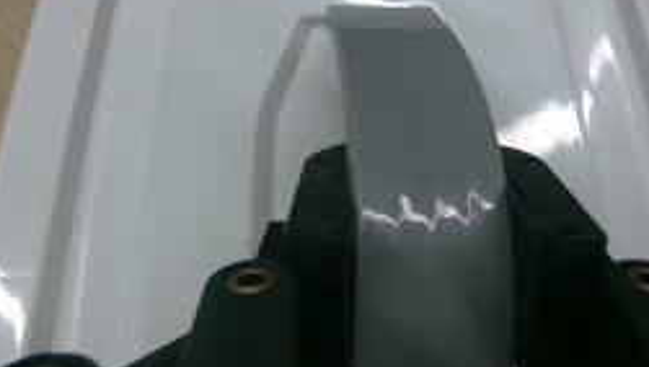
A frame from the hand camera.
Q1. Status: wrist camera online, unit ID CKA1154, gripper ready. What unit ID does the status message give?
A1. The unit ID is CKA1154.

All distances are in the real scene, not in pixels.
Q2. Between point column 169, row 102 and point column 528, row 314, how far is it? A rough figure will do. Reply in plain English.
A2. Roughly 9 centimetres in a straight line.

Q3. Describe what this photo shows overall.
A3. A smooth grey curved strip, which looks like a handle, stands out from a glossy white panel. Dark gripper parts with brass-coloured round fittings are on either side of it. A small patch of brown surface shows in the upper left corner.

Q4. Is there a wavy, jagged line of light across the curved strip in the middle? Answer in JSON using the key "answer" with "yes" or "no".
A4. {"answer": "yes"}

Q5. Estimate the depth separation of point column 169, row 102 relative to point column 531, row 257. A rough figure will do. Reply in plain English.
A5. By about 6 centimetres.

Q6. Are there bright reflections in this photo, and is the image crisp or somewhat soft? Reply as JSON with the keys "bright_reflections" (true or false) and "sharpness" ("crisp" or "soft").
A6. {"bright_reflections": true, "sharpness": "soft"}

